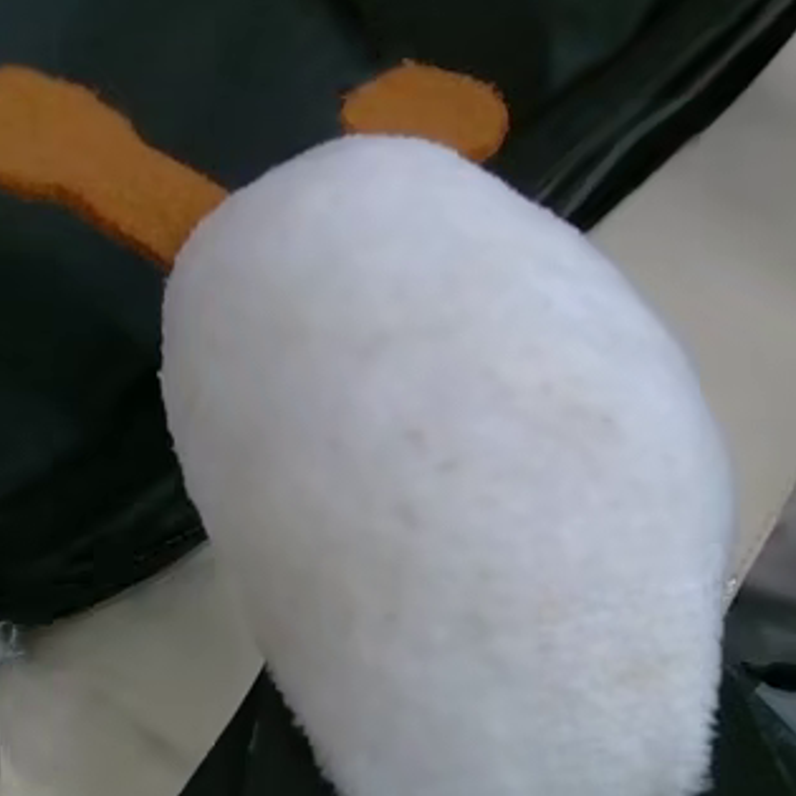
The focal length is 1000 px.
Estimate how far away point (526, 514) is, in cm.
6.0
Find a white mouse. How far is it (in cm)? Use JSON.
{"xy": [453, 453], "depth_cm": 6.1}
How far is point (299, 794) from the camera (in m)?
0.062
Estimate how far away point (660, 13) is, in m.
0.214
